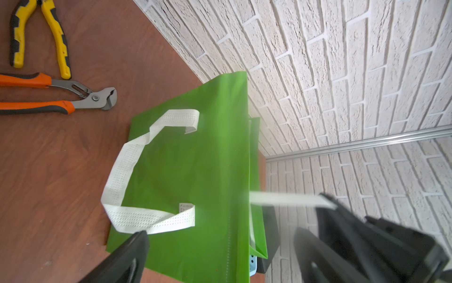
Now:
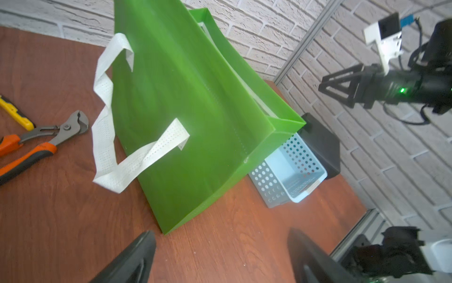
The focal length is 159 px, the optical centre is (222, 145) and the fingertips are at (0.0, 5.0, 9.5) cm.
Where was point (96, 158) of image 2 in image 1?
[111, 173]
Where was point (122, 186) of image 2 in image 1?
[123, 228]
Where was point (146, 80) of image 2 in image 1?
[191, 153]
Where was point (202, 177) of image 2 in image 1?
[180, 259]
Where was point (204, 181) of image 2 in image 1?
[180, 263]
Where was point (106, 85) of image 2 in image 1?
[161, 129]
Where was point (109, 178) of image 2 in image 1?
[117, 211]
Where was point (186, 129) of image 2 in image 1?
[195, 220]
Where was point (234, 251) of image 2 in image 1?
out of view
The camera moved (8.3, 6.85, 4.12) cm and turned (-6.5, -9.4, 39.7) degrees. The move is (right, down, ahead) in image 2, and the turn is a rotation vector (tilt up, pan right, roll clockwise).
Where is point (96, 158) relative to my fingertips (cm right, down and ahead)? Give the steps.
Same point in image 1: (111, 173)
Lens distortion: small
With the camera's turn undone = (111, 173) rotated by (6.5, 9.4, -39.7) degrees = (179, 204)
Parallax in x = 179 − 96 = 83 px
Pixels from centre = 179 − 222 = -43 px
Depth = (focal length × move right − pixels from centre × move ahead) / parallax = (159 × 8.3 − (-43) × 4.12) / 83 = (1319.7 − (-177.16)) / 83 = 1496.86 / 83 = 18.0 cm
Right of the camera ≈ -14.3 cm
Down from the camera ≈ 1.3 cm
Offset = (right, down, depth) − fingertips = (-14.3, 1.3, 18.0) − (0.0, 5.0, 9.5) = (-14.3, -3.7, 8.5) cm
Is that point where the fingertips would close? no
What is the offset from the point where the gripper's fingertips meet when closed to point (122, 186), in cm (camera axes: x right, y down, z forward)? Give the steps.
Same point in image 1: (123, 228)
Lens distortion: small
With the camera's turn undone = (123, 228) rotated by (6.5, 9.4, -39.7) degrees = (219, 234)
Parallax in x = 219 − 122 = 97 px
Pixels from centre = 219 − 222 = -3 px
Depth = (focal length × move right − pixels from centre × move ahead) / parallax = (159 × 8.3 − (-3) × 4.12) / 97 = (1319.7 − (-12.36)) / 97 = 1332.06 / 97 = 13.7 cm
Right of the camera ≈ -8.7 cm
Down from the camera ≈ 3.2 cm
Offset = (right, down, depth) − fingertips = (-8.7, 3.2, 13.7) − (0.0, 5.0, 9.5) = (-8.7, -1.8, 4.2) cm
Is that point where the fingertips would close? no
